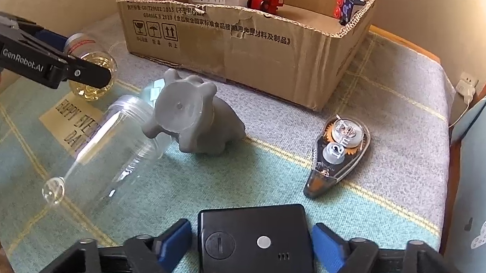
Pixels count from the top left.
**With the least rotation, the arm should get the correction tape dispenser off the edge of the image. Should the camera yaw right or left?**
Left

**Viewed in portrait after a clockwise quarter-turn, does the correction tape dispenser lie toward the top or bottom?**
Bottom

